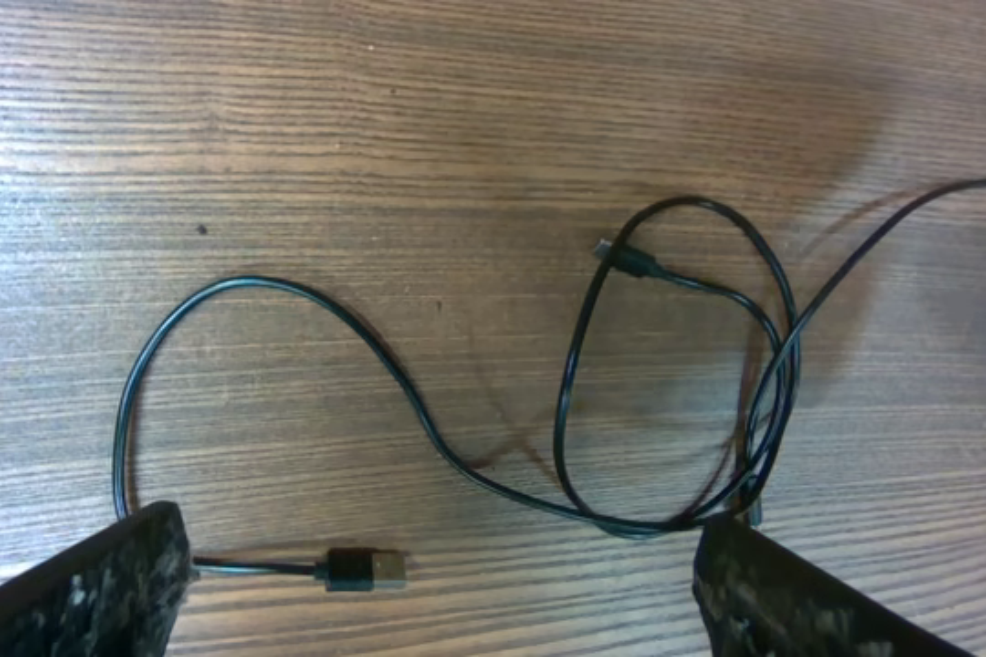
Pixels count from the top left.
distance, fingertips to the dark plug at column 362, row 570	12.7 centimeters
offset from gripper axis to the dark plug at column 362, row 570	Left: 3.0 centimeters, down: 9.5 centimeters
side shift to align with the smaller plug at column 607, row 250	Right: 5.9 centimeters
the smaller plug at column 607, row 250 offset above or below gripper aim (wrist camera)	Up: 0.2 centimeters
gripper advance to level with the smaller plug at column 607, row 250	14.0 centimeters
